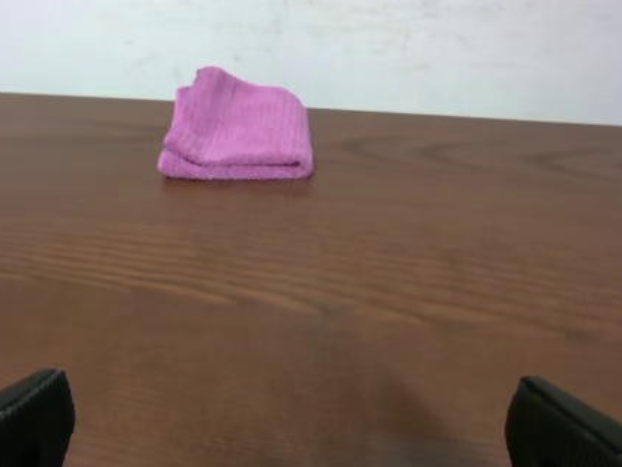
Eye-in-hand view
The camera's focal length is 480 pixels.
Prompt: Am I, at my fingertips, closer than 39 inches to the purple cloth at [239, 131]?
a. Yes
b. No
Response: a. Yes

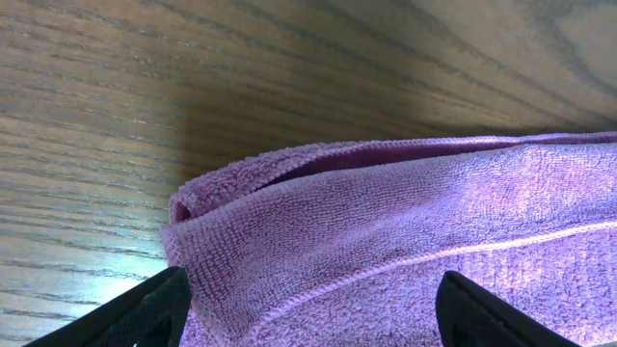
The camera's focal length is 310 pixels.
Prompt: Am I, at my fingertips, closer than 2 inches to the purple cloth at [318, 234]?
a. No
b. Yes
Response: b. Yes

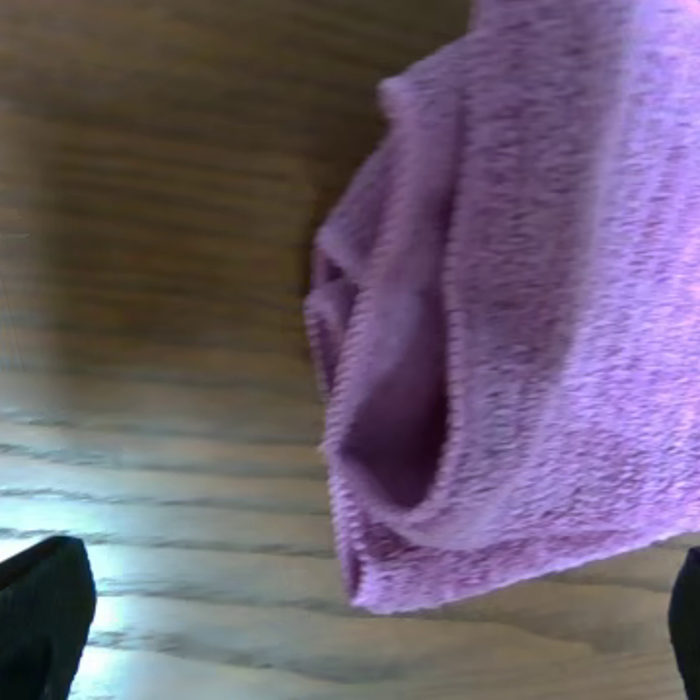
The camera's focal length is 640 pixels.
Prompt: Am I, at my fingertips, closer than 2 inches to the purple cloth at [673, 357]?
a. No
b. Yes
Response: a. No

